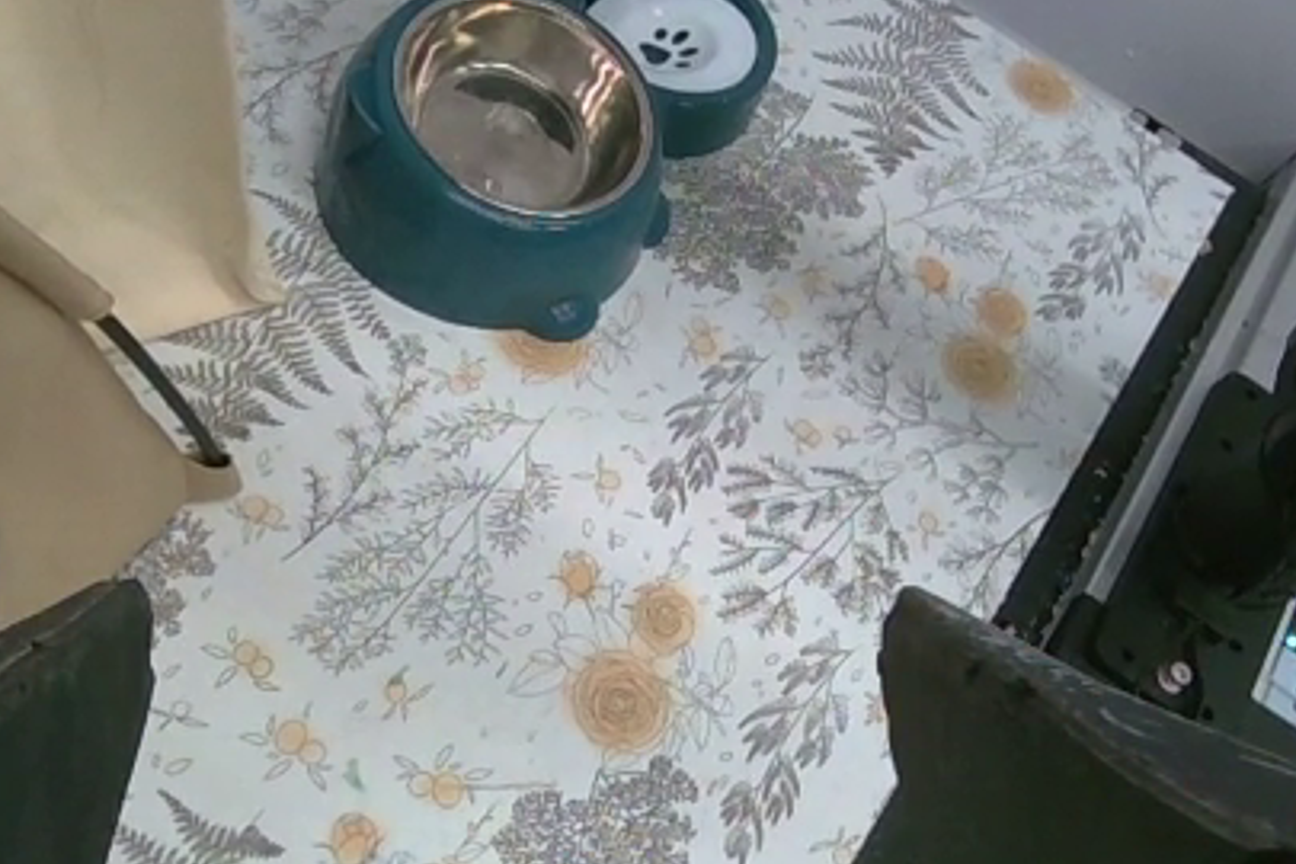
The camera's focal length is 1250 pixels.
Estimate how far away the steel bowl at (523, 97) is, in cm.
54.8
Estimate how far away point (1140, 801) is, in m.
0.085
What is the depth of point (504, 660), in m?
0.490
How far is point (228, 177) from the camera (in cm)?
47.1
